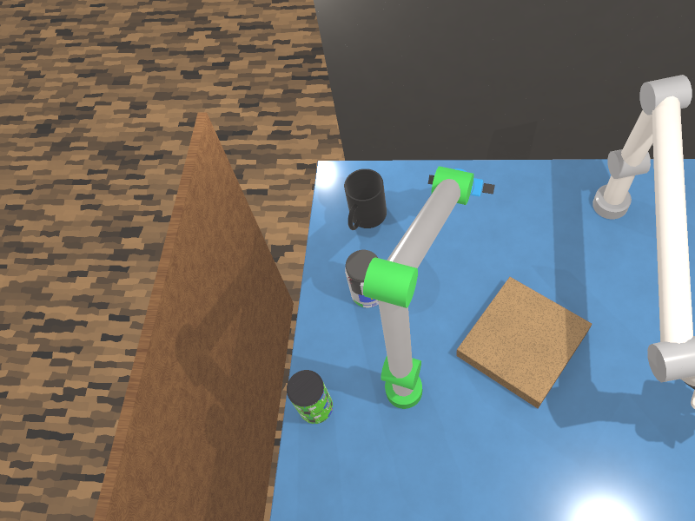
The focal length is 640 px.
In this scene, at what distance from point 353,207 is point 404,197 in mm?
162

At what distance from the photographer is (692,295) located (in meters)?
1.229

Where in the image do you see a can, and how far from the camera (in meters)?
(309, 396), 1.096 meters

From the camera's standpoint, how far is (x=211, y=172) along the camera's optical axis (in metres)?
1.433

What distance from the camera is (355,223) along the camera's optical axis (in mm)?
1365

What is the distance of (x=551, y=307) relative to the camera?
1.213m

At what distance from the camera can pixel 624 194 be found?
1278 millimetres

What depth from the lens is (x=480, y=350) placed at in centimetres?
118.9

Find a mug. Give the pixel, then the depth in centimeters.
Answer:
(365, 189), 139.8 centimeters

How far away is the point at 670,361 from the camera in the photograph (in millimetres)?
850

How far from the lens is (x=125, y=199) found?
2576 mm

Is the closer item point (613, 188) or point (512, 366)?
point (512, 366)

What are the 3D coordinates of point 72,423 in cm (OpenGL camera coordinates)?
(-92.3, -54.7, -213.8)

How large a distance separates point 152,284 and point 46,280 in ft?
1.407

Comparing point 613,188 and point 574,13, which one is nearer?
point 613,188

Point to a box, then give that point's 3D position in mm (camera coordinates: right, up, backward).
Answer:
(523,341), at (328, -151, -1188)

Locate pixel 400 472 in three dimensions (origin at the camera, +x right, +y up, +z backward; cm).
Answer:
(9.5, -37.8, -113.5)

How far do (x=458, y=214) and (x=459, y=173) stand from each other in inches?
14.54

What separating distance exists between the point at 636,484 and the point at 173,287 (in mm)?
904

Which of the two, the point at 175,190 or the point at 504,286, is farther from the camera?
the point at 175,190
